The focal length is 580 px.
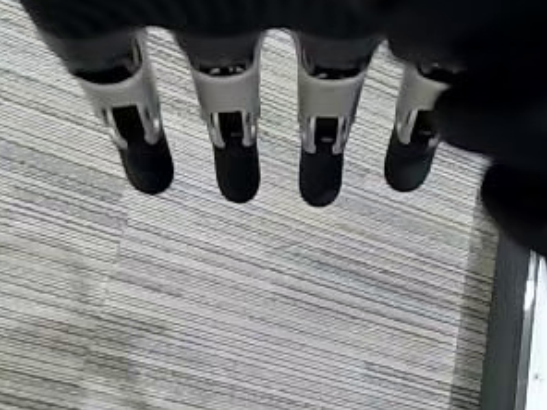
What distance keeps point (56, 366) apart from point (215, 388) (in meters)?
0.156

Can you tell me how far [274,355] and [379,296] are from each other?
5.98 inches

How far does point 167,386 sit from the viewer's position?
0.579 meters

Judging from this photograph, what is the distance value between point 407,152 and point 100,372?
0.482 m

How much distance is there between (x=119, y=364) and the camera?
0.576 meters

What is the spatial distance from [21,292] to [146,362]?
137mm

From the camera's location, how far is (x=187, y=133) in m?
0.688

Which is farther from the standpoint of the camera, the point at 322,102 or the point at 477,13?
the point at 322,102

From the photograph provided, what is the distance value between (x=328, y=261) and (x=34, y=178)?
0.323 metres

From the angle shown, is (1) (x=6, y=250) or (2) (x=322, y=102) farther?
(1) (x=6, y=250)

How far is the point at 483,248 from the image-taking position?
745mm

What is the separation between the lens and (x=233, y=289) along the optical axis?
2.084 feet

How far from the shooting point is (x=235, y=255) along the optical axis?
650mm

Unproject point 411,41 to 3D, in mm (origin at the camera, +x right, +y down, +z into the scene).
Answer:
(14, -17, 64)

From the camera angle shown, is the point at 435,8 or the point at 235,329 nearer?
the point at 435,8

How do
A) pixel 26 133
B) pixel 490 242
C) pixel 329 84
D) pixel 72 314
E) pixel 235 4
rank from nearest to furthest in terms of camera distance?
pixel 235 4 → pixel 329 84 → pixel 72 314 → pixel 26 133 → pixel 490 242

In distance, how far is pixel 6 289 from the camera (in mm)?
577

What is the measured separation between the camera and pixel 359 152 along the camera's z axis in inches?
29.21

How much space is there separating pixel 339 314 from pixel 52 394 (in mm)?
313

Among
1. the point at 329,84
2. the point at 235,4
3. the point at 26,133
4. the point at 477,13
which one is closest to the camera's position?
the point at 477,13

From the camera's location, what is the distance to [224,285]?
63.4 centimetres

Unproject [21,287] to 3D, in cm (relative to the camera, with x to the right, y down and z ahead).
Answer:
(-24.6, 8.2, 58.1)

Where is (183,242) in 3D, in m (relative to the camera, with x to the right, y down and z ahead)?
(-0.097, 0.042, 0.640)
